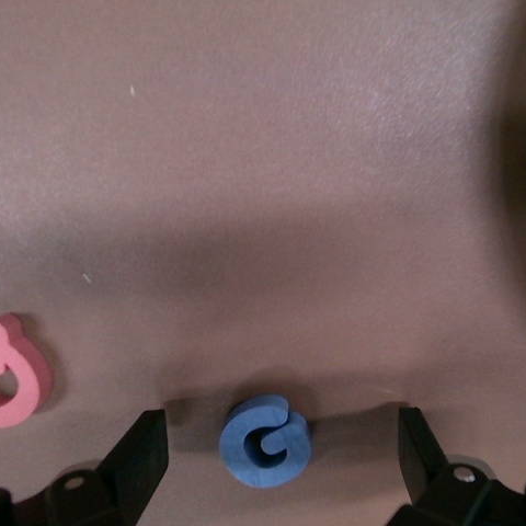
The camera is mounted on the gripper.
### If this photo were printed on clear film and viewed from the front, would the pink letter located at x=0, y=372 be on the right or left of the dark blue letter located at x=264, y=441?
Left.

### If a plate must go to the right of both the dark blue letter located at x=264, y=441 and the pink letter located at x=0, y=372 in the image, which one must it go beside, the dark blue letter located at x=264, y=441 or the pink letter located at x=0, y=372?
The dark blue letter.

